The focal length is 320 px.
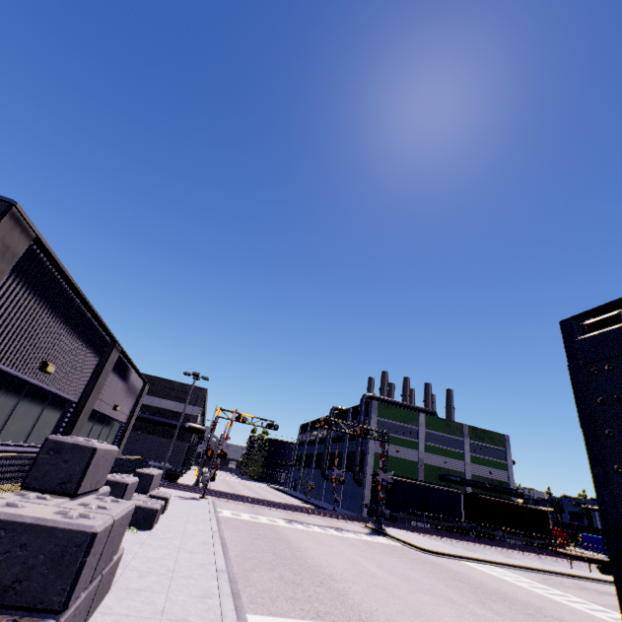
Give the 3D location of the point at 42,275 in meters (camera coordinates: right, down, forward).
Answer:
(-6.38, -0.83, 7.53)

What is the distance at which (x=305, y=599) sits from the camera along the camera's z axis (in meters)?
9.56

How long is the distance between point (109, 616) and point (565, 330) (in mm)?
8928

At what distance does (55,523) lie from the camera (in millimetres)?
4433

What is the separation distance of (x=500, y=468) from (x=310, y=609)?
52421 millimetres

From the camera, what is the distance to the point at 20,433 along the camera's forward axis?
875 centimetres

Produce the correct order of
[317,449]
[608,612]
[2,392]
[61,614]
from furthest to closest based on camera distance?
[317,449]
[608,612]
[2,392]
[61,614]

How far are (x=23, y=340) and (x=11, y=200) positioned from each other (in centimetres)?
352

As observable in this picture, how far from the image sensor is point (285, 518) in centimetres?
2675

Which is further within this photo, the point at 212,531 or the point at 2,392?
the point at 212,531

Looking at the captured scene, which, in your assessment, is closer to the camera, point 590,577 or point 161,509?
point 161,509

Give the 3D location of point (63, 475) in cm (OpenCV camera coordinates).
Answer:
(-485, 325, 618)

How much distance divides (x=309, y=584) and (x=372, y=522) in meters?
23.6

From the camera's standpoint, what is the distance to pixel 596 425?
121 centimetres

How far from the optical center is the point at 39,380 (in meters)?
8.68

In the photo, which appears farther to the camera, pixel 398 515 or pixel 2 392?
pixel 398 515

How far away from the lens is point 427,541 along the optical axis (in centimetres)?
2747

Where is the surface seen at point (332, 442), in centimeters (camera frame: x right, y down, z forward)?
(404, 2425, 5782)

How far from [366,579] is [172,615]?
9729 mm

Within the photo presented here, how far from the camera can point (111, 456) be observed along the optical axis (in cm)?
774

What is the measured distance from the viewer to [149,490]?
53.0 feet

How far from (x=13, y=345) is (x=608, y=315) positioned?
1005cm

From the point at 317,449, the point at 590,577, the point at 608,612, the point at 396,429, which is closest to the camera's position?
the point at 608,612
